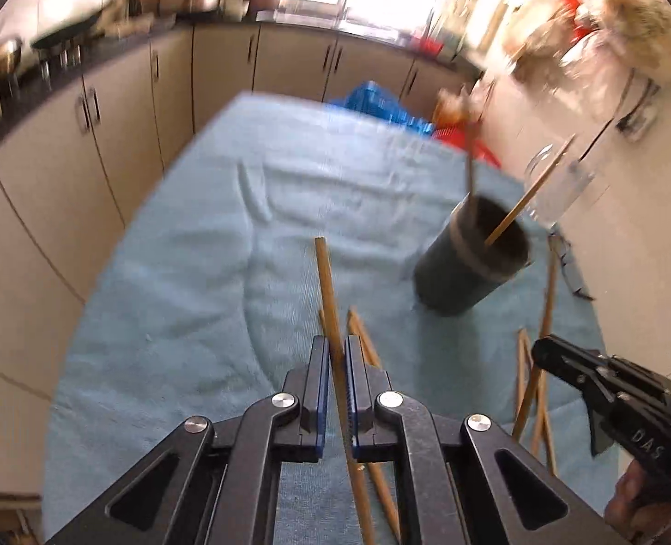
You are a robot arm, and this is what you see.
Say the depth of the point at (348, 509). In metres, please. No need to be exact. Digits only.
0.15

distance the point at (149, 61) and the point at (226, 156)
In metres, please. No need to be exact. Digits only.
0.99

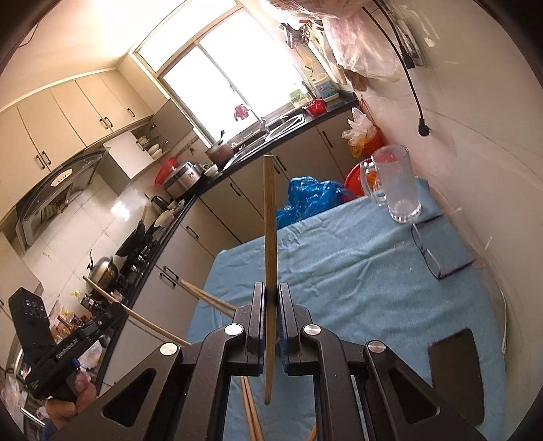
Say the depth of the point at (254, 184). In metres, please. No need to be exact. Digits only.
1.56

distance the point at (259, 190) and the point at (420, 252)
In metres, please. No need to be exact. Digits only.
1.37

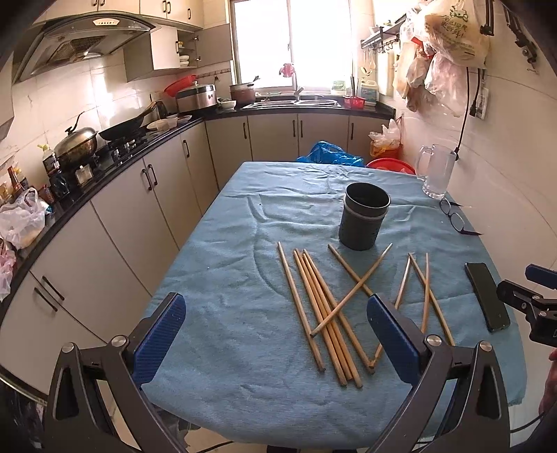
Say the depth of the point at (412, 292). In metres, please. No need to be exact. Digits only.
0.30

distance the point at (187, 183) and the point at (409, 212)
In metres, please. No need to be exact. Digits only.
1.35

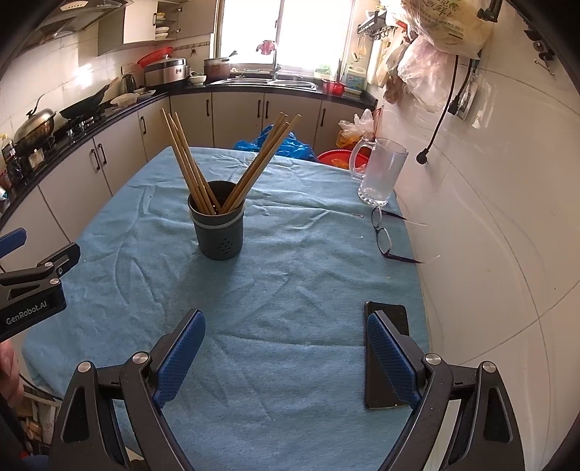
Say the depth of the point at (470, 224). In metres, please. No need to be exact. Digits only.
0.37

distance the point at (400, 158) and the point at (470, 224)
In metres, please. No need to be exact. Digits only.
0.22

